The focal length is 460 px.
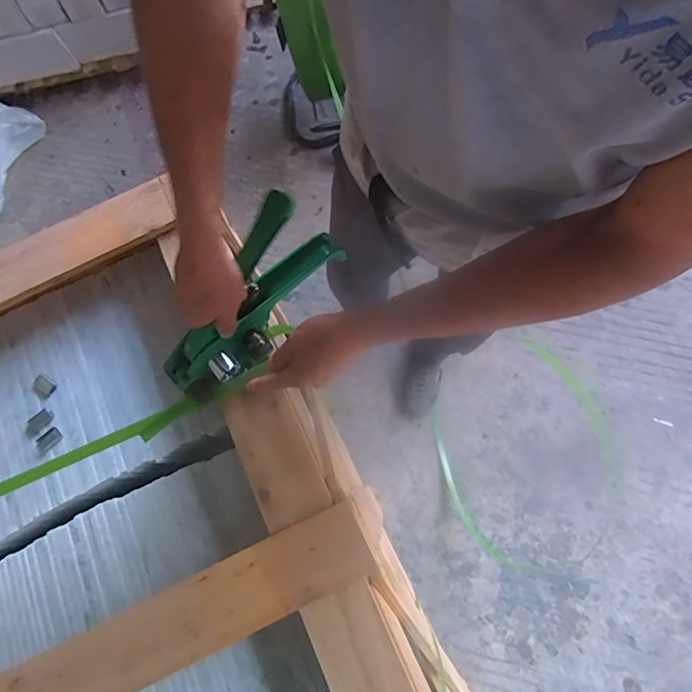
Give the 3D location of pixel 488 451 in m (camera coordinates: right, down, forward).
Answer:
(0.411, 0.305, 1.330)

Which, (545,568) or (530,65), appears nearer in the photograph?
(530,65)

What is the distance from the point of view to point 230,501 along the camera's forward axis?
605 mm

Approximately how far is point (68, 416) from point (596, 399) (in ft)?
4.315

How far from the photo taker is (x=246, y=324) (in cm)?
54.0

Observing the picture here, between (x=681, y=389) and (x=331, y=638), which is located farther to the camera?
(x=681, y=389)

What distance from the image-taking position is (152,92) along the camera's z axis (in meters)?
0.376

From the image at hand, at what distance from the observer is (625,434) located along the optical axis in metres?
1.325

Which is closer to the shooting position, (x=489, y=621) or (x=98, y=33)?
(x=489, y=621)

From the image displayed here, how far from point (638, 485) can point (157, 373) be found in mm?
1299

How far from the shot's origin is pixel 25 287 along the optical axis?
2.029 ft

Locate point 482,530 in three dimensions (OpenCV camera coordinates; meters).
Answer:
(0.374, 0.504, 1.263)

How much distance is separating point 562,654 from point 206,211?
136.4cm

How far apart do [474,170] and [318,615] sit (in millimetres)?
465

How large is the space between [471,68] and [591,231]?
6.46 inches

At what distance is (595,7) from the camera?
0.202 meters

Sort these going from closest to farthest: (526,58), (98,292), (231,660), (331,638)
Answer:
(526,58)
(331,638)
(231,660)
(98,292)

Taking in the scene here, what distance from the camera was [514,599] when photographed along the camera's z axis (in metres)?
1.216

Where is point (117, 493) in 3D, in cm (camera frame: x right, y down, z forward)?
(-31.1, 20.2, 62.8)

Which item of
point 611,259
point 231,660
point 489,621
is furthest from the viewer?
point 489,621

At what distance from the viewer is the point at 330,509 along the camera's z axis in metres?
0.515

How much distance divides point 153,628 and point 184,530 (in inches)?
4.94

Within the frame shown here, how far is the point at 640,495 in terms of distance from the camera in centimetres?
127.9
